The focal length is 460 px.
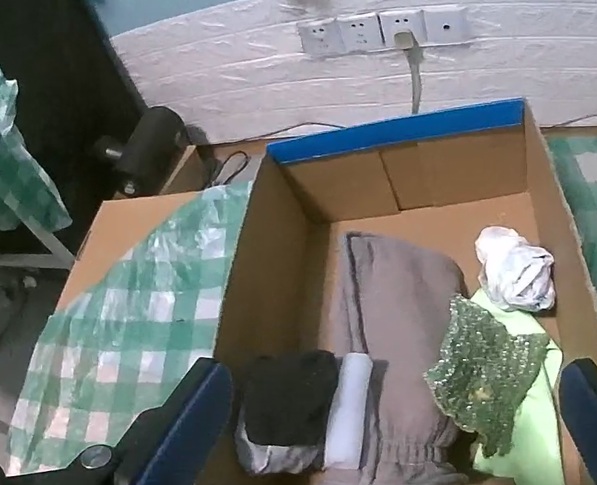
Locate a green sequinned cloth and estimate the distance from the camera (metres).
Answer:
(481, 373), 0.260 metres

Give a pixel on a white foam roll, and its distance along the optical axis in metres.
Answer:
[349,407], 0.242 metres

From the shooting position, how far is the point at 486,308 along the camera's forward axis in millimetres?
320

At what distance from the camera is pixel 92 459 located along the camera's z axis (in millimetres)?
77

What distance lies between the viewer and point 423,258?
336 mm

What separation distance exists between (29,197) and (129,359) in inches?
15.15

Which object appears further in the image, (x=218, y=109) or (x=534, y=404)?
(x=218, y=109)

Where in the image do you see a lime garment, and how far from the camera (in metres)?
(533, 440), 0.251 metres

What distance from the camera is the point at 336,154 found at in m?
0.380

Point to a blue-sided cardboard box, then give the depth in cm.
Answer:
(291, 225), 41.2 cm

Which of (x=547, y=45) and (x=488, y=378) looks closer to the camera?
(x=488, y=378)

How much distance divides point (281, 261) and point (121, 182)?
0.768 m

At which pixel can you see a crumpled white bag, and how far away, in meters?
[513,267], 0.284 meters

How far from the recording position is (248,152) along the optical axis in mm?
1170

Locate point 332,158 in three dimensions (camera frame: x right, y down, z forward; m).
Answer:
(0.028, -0.072, 0.384)

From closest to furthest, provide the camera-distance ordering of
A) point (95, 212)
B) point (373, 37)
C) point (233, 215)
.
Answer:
1. point (233, 215)
2. point (373, 37)
3. point (95, 212)

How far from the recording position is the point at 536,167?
309 mm

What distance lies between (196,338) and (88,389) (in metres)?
0.141

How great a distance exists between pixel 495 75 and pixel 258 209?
68.7cm

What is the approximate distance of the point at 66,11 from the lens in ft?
2.764

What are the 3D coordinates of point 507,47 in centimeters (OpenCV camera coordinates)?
(38.6, -38.0, 74.5)

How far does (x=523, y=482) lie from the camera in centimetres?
24.2
